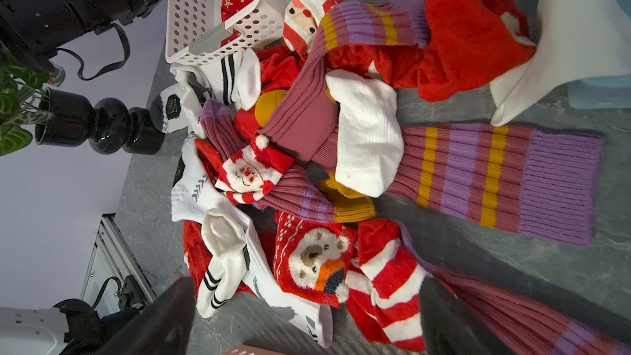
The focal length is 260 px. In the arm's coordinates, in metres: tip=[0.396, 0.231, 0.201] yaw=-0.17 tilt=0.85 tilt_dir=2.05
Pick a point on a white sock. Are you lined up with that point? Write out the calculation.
White sock: at (577, 19)
Where the gripper would land, going straight down: (408, 241)
Gap right in the image ≈ 0.105 m
Gap up in the image ≈ 0.122 m
Image right, in the arm's axes = (cos(yaw), sin(yaw)) = (cos(-0.17), sin(-0.17)) = (0.986, -0.169)
Image up, in the arm's axes = (-sin(yaw), cos(yaw)) = (0.169, 0.986)
Move = gap right * image right + gap up * image up = 0.105 * (0.986, -0.169) + 0.122 * (0.169, 0.986) = (0.124, 0.103) m
Target = tip + move = (0.396, 0.231) + (0.124, 0.103) = (0.520, 0.334) m
Length of the move = sqrt(0.124^2 + 0.103^2) = 0.161 m
Lined up (within 0.02 m)? 0.161 >= 0.02, so no
